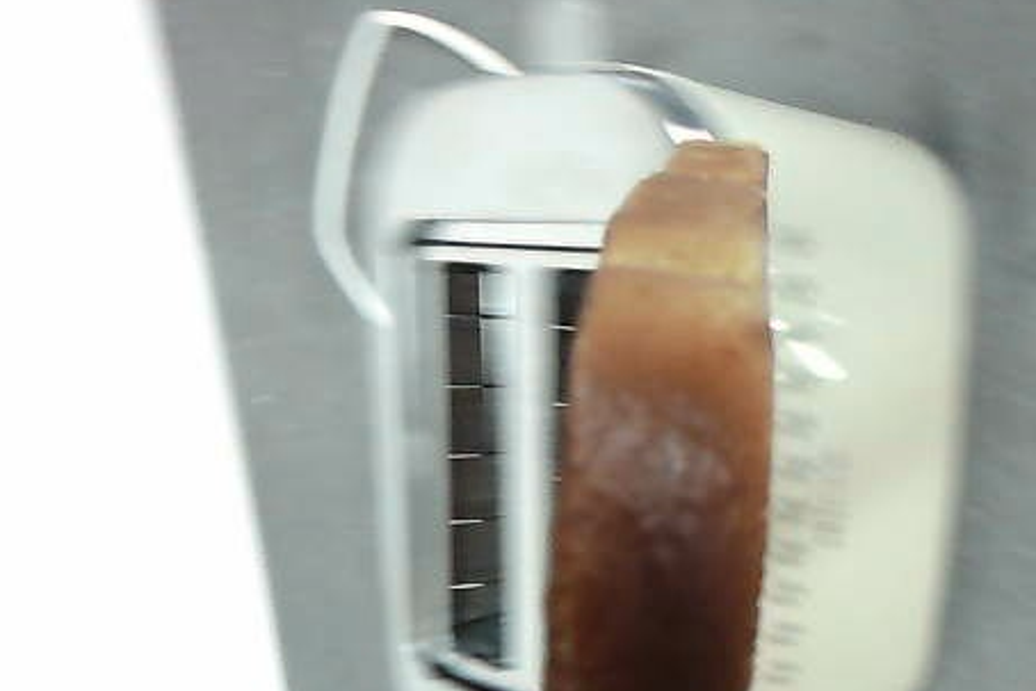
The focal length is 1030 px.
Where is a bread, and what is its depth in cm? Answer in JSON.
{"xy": [669, 416], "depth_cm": 7.7}
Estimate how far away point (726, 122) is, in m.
0.277
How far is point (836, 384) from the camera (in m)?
0.320
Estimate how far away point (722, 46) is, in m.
0.469
